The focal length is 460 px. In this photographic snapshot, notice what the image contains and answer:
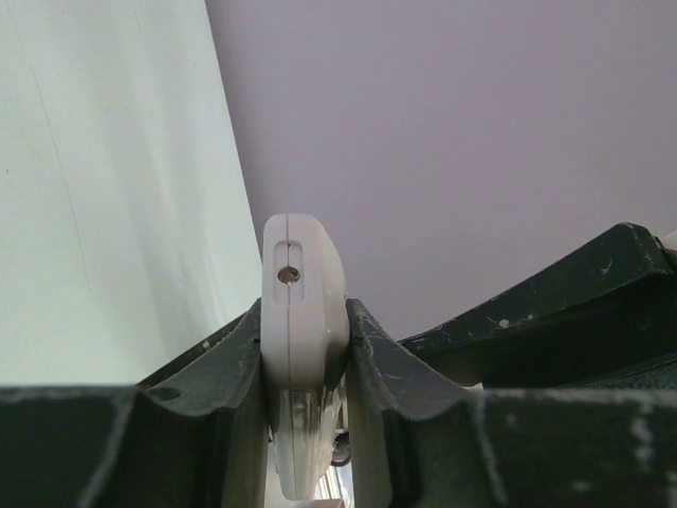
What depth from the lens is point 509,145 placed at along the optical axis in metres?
0.742

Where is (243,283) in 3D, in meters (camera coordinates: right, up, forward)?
(-0.149, -0.046, 0.706)

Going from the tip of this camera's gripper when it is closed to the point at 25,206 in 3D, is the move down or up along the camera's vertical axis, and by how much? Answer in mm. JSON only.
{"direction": "up", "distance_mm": 54}

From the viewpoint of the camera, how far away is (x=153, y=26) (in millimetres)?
565

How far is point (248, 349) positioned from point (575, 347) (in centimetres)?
13.7

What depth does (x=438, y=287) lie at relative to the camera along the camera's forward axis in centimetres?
79.2

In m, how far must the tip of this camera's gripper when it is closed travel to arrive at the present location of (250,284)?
0.599

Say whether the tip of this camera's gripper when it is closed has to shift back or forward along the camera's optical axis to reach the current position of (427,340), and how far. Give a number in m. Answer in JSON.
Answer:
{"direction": "forward", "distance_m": 0.031}

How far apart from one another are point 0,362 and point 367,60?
66.5cm

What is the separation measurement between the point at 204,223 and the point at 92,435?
0.601 m

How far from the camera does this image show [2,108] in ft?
1.038

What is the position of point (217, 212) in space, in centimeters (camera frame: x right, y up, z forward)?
(-17.8, 6.1, 65.8)

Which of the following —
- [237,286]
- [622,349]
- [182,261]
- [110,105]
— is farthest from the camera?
[237,286]

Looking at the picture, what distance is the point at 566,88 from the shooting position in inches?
28.29

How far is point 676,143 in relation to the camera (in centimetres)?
71.0

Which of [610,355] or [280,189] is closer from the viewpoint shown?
[610,355]

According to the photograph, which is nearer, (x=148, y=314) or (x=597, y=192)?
(x=148, y=314)

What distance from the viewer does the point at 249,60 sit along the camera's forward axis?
2.542 ft

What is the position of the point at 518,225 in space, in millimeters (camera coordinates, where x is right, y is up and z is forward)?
(295, 46, 759)

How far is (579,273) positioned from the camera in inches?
6.57

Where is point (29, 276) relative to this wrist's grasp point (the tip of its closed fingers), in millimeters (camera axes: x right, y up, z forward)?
(-213, 3, 164)

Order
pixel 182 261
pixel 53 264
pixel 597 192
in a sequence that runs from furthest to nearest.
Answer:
pixel 597 192 > pixel 182 261 > pixel 53 264

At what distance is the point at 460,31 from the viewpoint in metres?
0.726

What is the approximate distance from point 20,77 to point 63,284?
16.4 centimetres

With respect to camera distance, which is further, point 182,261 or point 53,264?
point 182,261

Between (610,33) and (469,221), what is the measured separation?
1.137 ft

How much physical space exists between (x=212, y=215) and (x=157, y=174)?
0.133 metres
